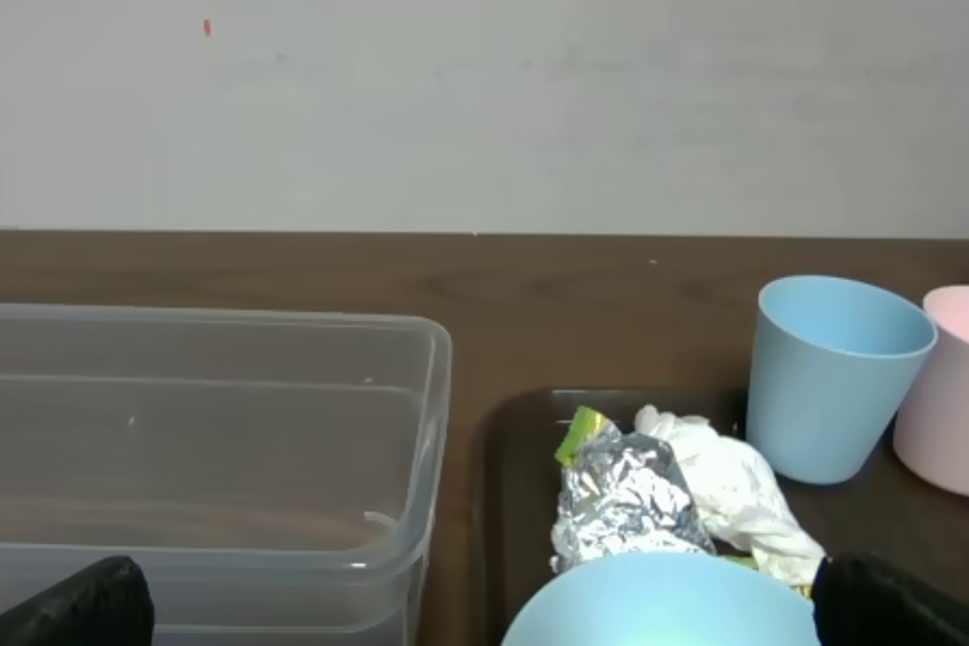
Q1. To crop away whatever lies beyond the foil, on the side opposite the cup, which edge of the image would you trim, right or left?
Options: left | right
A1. left

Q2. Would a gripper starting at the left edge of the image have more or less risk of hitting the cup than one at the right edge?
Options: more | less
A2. less

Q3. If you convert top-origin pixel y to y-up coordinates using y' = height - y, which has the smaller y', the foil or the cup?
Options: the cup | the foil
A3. the foil

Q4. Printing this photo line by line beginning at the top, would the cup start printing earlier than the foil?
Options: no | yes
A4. yes

